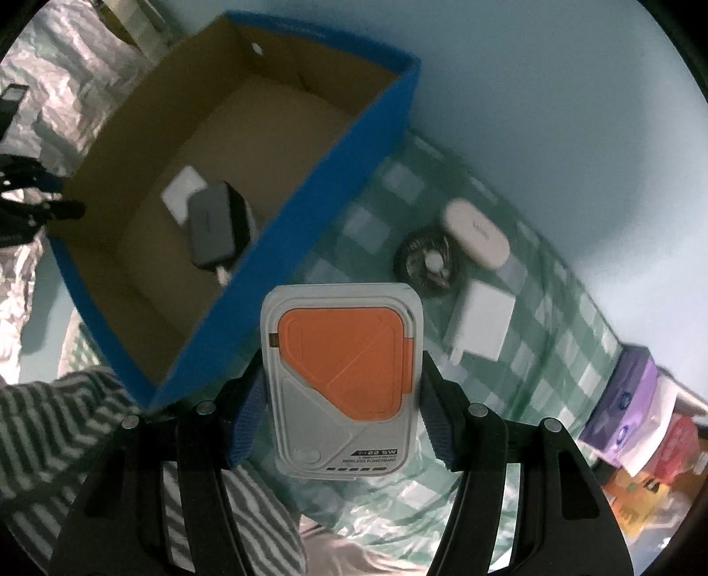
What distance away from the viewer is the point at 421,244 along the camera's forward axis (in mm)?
216

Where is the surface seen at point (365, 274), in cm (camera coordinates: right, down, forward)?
(1.9, -1.2, 24.3)

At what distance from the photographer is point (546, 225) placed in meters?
0.218

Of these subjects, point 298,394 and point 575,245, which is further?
point 575,245

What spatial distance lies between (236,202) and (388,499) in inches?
12.75

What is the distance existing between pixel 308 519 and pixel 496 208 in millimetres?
395

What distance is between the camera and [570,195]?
164 mm

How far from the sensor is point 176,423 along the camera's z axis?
6.8 cm

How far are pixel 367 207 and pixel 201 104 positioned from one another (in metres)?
0.241

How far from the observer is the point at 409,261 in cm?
21.5

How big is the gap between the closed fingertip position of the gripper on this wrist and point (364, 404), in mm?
30

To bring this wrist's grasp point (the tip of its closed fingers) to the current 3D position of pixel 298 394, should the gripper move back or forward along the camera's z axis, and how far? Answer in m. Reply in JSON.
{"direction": "back", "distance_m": 0.027}

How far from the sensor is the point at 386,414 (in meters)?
0.101

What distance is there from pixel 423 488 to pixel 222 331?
0.254 m

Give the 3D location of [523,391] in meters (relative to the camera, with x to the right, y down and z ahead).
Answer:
(0.187, 0.108, 0.226)

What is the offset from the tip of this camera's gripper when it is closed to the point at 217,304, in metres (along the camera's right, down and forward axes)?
(-0.069, -0.028, 0.005)

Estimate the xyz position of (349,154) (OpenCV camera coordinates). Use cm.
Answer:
(0.3, -8.7, 16.3)

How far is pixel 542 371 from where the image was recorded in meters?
0.226

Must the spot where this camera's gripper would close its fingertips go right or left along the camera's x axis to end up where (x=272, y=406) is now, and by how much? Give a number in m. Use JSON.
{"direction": "left", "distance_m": 0.031}

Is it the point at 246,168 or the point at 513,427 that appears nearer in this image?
the point at 513,427

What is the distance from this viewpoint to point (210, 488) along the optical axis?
0.045 m

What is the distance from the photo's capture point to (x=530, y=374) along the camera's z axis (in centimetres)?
22.7

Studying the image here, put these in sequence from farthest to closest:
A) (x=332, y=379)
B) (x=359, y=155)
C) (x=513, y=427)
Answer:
(x=359, y=155) > (x=332, y=379) > (x=513, y=427)

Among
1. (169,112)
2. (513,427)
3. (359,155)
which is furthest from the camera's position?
(169,112)

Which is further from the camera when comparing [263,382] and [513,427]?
[263,382]

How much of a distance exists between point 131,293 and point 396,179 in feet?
0.977

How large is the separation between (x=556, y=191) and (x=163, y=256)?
1.284 ft
